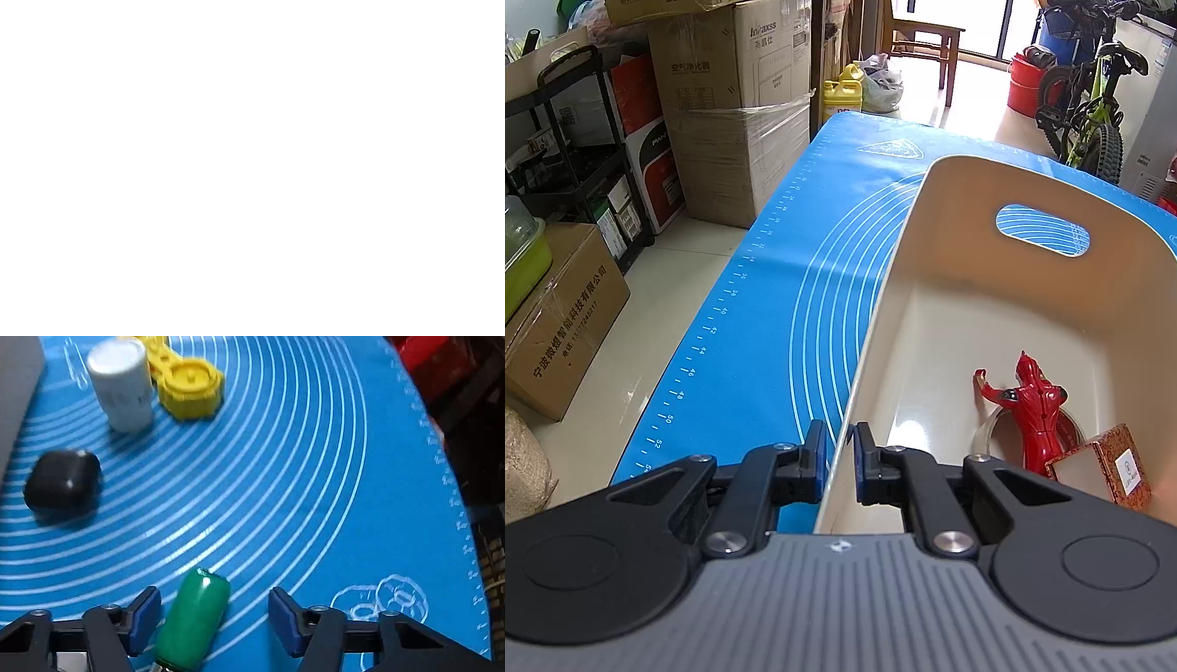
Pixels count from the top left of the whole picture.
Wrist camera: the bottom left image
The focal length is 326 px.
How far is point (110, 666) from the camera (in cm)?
6.5
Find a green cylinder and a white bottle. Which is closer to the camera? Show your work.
Green cylinder: pixel (194, 625), depth ≈ 13.6 cm
White bottle: pixel (123, 389), depth ≈ 16.9 cm
Compare the depths: 13.6 < 16.9
Answer: green cylinder
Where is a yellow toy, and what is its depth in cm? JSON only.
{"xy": [186, 382], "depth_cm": 20.4}
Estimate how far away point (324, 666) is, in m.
0.066
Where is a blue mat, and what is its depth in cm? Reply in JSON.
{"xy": [307, 458], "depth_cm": 20.7}
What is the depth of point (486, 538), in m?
0.436
